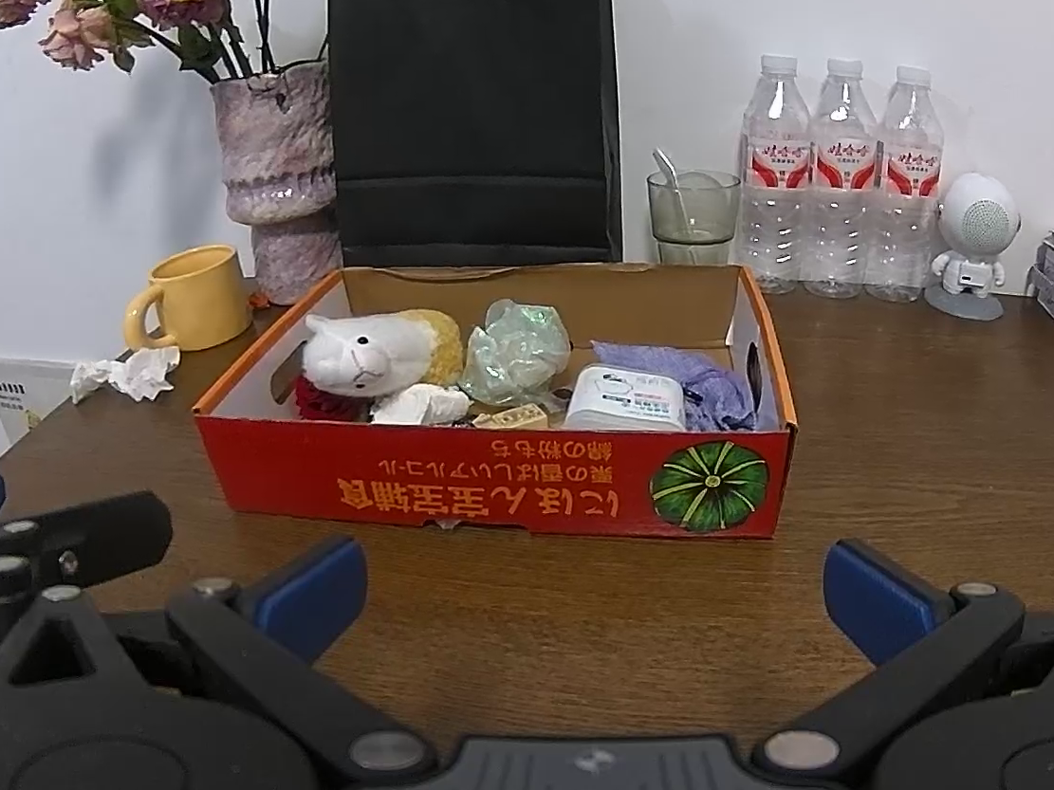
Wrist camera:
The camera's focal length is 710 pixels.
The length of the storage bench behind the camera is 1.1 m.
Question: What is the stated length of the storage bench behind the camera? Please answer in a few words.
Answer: 1.1 m

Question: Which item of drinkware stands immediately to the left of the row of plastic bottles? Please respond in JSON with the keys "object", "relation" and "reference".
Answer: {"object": "drinking glass", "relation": "next to", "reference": "plastic bottles"}

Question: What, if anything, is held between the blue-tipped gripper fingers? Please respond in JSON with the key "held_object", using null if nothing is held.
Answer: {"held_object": null}

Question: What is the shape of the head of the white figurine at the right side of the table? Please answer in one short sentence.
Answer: The head of the white figurine is round.

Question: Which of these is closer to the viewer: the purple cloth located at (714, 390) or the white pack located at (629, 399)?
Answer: The white pack

